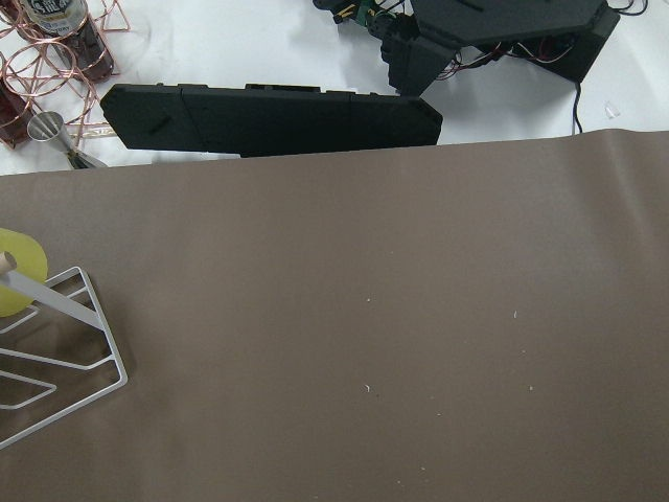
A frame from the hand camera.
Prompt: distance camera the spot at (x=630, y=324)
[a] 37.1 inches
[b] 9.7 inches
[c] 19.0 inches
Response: [c] 19.0 inches

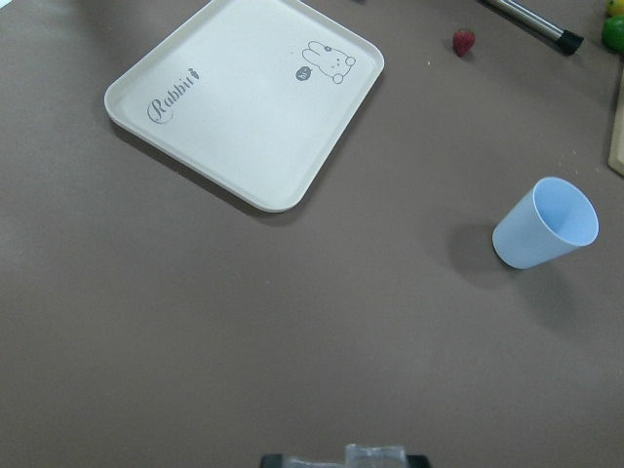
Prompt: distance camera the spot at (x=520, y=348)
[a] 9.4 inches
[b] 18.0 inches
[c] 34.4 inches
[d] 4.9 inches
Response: [b] 18.0 inches

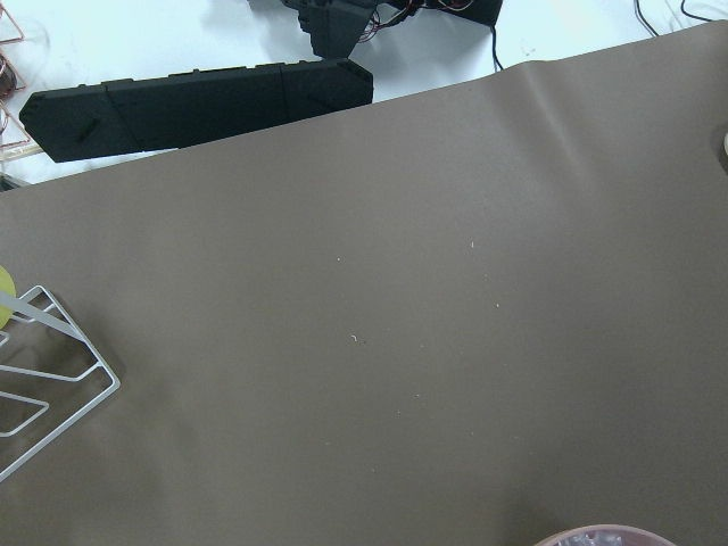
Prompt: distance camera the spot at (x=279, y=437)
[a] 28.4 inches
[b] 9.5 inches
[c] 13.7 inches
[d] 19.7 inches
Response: [d] 19.7 inches

